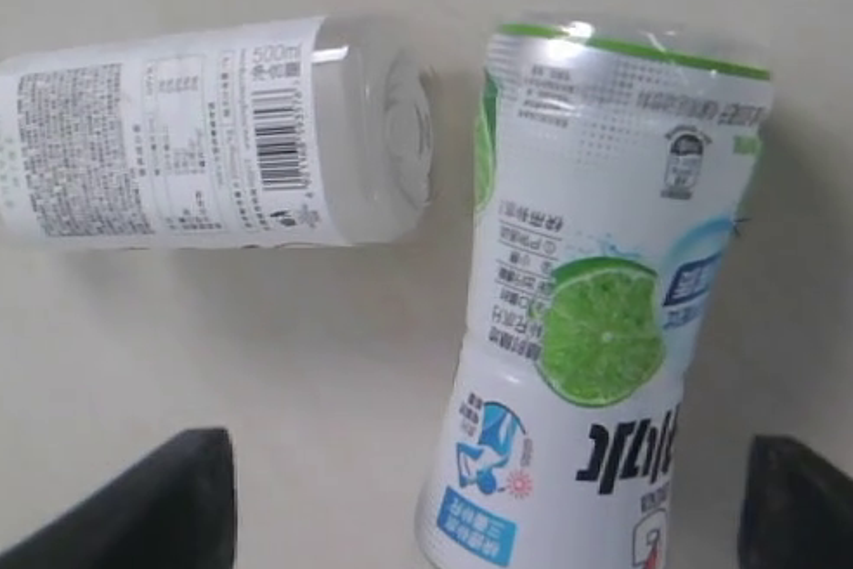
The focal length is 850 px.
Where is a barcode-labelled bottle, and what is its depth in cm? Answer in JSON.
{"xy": [200, 132], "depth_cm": 22.2}
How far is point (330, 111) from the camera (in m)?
0.21
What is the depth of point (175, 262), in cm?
31.3
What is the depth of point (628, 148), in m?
0.18
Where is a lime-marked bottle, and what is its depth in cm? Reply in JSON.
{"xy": [605, 340], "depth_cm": 19.5}
